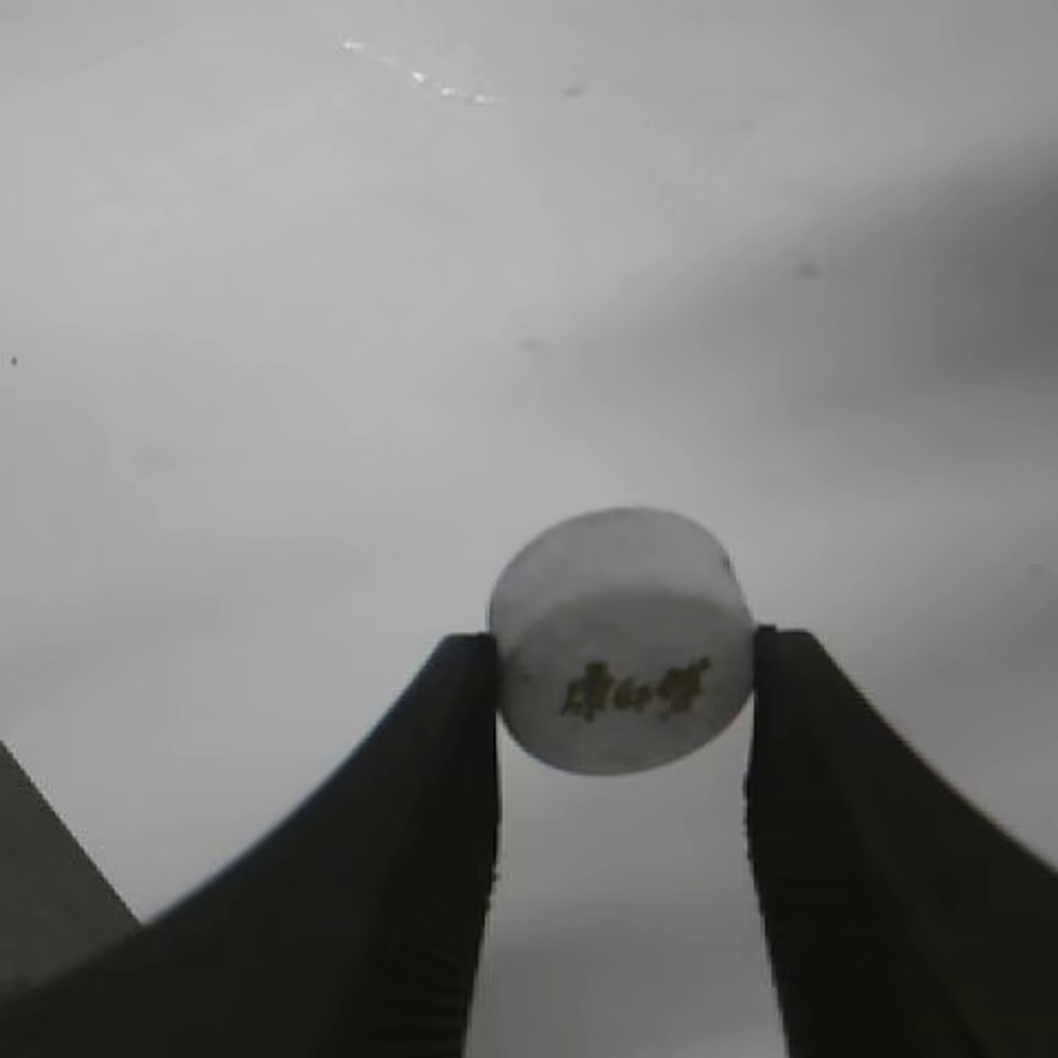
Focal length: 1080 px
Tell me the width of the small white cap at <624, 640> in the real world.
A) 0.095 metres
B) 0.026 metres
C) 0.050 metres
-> B)
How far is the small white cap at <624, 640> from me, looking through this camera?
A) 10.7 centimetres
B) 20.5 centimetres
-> A)
